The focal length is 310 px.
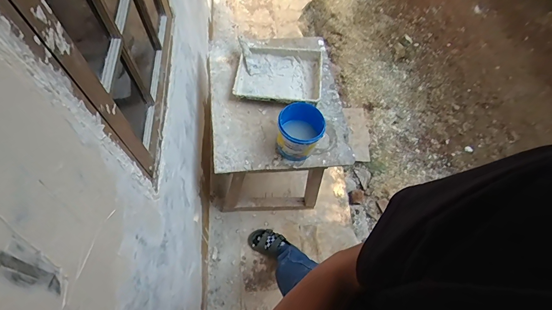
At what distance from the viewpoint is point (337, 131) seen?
4.151 ft

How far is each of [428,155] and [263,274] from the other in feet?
4.43

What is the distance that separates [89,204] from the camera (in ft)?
1.60

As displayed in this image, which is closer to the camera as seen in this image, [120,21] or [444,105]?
[120,21]

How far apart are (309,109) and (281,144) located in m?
0.17

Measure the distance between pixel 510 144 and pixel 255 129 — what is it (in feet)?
6.43

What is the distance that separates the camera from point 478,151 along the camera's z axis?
2.13 m

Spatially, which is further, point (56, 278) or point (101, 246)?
point (101, 246)

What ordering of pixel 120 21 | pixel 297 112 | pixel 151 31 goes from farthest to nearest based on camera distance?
pixel 297 112 → pixel 151 31 → pixel 120 21

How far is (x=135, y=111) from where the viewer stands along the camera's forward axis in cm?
126.2

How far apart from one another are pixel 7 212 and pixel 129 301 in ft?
1.22

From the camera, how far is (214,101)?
1282 millimetres

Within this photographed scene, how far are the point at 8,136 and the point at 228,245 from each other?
127.2 cm

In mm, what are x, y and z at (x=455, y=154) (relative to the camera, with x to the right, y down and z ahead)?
(1219, -1, 2092)

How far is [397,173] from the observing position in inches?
76.95

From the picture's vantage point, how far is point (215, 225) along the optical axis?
1553mm

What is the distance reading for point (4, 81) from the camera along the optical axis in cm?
33.1

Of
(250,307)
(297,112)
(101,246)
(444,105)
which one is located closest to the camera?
(101,246)

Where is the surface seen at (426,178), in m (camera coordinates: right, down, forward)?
(0.959, 0.153, 1.969)

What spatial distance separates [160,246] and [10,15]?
2.011 feet

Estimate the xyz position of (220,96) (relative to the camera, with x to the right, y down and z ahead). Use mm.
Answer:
(-231, -246, 1290)

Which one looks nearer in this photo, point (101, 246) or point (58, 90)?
point (58, 90)

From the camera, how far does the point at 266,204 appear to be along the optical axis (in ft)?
5.22
